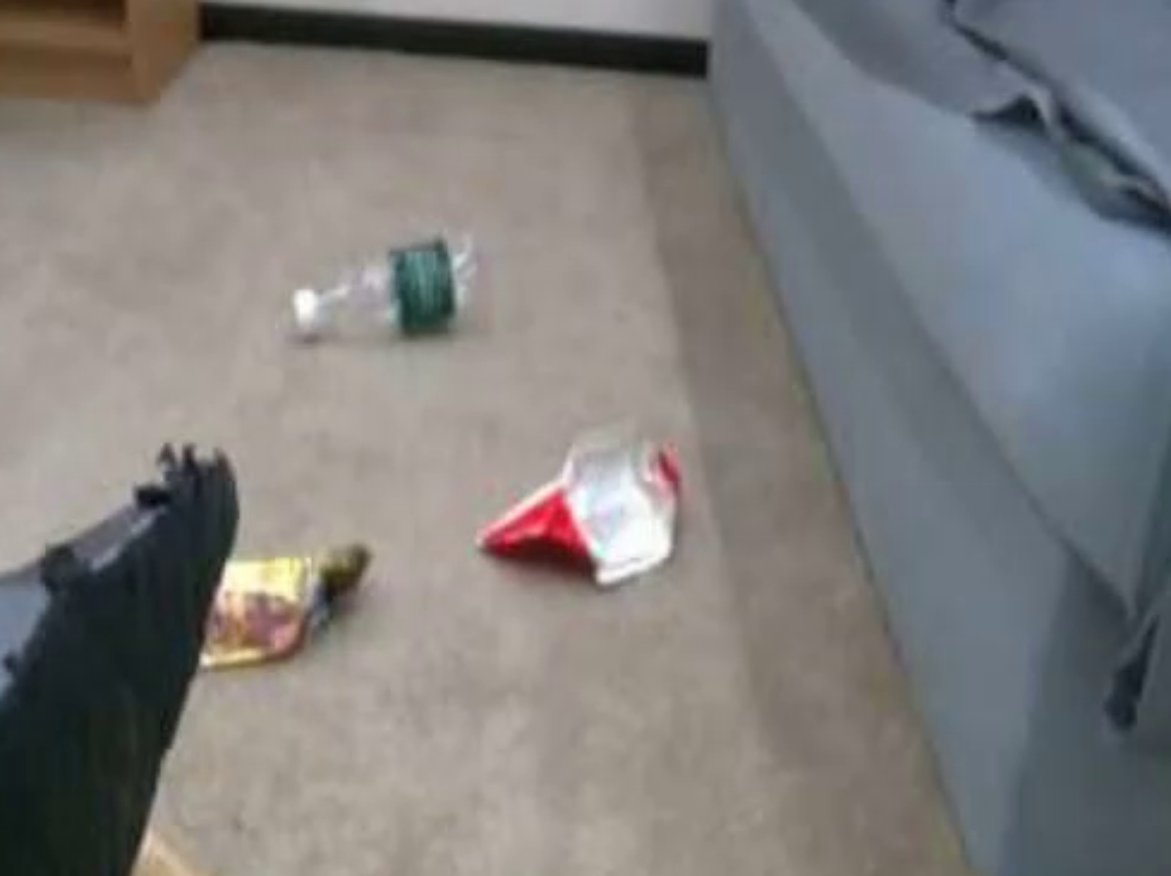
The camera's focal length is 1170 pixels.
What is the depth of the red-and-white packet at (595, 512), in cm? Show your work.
Physical size ≈ 12.6 cm
Edge pixels: (511, 512), (678, 512)
Size in pixels = 678 − 511 = 167 px
Depth = focal length × physical size ÷ size in pixels = 1170 × 12.6 ÷ 167 = 88.3 cm
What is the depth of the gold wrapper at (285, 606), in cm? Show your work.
Physical size ≈ 6.5 cm
Edge pixels: (279, 555), (292, 655)
Size in pixels = √((292 − 279)² + (655 − 555)²) = 101 px
Depth = focal length × physical size ÷ size in pixels = 1170 × 6.5 ÷ 101 = 75.3 cm
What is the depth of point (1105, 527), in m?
0.517
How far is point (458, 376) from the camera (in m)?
1.064
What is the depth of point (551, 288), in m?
1.242
